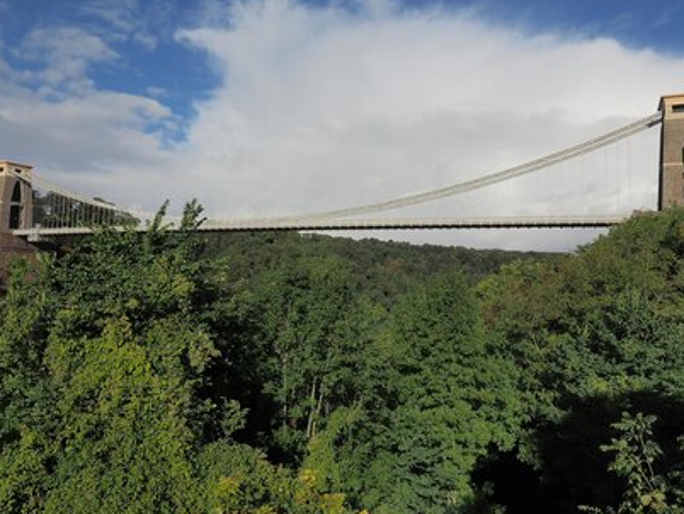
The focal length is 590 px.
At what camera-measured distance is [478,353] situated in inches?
740

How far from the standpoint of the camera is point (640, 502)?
4.61 m

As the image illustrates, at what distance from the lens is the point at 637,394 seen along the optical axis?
599 inches

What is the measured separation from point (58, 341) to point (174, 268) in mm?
2045

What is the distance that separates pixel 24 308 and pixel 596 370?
14.5m

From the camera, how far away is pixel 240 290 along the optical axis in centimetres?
1740

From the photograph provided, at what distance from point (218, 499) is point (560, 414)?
44.5 feet

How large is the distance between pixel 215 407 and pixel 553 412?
12298mm

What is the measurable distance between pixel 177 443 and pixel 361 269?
218 ft

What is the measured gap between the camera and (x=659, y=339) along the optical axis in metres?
16.4

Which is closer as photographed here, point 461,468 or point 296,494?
point 296,494

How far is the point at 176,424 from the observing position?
736cm

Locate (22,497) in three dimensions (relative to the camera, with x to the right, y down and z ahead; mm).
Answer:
(-3870, 2917, 7462)

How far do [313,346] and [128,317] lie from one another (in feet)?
38.0

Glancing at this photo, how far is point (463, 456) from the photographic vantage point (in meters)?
18.0

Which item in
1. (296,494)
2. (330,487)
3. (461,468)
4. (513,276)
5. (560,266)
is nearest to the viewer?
(296,494)

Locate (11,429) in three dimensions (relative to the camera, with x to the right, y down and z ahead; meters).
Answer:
(-4.45, 2.31, 8.21)

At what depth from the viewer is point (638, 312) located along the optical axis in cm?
1675

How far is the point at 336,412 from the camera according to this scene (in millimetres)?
17748

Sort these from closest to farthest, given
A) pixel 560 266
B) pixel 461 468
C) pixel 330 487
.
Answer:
1. pixel 330 487
2. pixel 461 468
3. pixel 560 266

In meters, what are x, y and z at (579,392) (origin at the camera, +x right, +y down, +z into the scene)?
(6.61, 3.75, 16.40)

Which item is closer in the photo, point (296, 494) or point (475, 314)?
point (296, 494)

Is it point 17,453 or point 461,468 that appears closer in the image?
point 17,453
